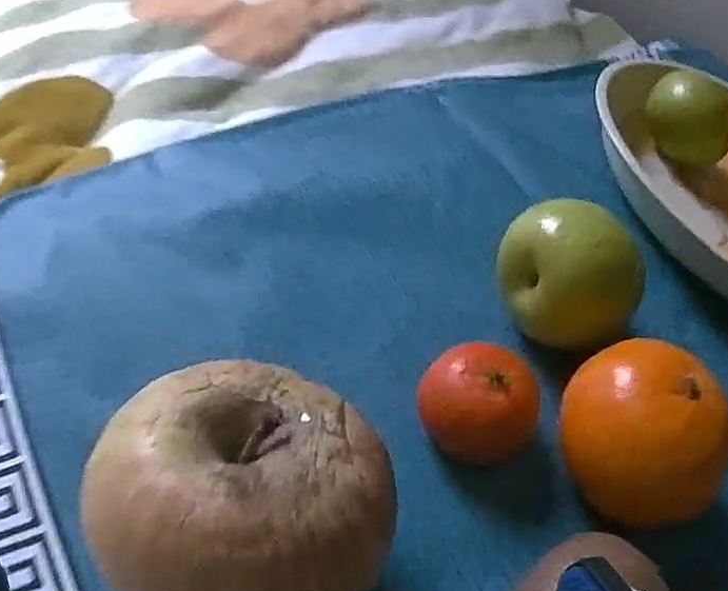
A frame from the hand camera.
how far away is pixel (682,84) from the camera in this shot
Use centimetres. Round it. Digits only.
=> 30
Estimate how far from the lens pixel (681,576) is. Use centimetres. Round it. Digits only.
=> 18
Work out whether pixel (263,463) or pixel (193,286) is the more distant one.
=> pixel (193,286)
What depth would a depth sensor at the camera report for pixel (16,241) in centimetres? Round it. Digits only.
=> 23
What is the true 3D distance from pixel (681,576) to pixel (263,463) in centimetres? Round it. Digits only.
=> 15
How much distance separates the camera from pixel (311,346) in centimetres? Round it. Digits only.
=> 22
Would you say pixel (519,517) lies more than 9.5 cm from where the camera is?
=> Yep
